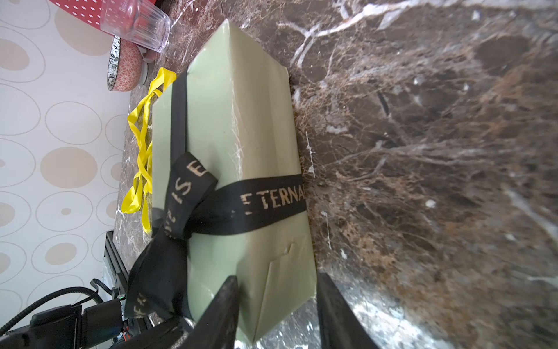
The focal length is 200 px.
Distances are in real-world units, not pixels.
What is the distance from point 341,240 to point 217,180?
0.09 m

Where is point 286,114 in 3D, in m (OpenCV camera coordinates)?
(0.007, -0.041, 0.147)

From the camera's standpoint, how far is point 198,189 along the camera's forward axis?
0.333ft

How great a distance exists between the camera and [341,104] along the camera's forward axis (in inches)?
5.39

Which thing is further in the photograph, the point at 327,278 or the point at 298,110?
the point at 298,110

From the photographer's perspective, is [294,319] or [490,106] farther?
[294,319]

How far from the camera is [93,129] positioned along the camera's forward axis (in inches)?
21.54

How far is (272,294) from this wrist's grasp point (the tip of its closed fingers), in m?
0.01

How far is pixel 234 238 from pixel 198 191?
0.03 meters

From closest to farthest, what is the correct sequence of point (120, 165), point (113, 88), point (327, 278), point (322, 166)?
1. point (327, 278)
2. point (322, 166)
3. point (113, 88)
4. point (120, 165)

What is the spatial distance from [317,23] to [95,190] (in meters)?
0.72

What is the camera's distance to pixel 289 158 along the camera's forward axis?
0.14 m

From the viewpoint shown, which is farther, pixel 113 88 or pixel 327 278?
pixel 113 88

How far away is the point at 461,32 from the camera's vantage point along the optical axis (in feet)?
0.32

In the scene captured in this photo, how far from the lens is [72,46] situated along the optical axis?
49.5cm

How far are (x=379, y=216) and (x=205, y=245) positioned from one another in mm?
103

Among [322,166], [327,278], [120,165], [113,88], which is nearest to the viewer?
[327,278]

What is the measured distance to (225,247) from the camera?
10.1 centimetres

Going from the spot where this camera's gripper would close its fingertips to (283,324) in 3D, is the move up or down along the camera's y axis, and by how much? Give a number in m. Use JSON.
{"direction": "down", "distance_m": 0.062}

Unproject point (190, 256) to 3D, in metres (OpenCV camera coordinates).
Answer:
(-0.053, 0.048, 0.119)

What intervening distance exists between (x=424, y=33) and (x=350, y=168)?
0.08 meters

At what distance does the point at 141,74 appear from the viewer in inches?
17.19

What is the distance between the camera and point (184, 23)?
32.9cm

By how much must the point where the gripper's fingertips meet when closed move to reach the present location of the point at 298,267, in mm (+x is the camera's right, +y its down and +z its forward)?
(12, 4, 26)

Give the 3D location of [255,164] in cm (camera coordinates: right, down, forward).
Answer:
(-1.3, -0.4, 11.0)

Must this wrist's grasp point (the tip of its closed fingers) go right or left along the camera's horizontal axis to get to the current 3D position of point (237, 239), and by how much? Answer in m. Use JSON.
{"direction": "left", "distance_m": 0.021}

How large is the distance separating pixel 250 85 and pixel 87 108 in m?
0.66
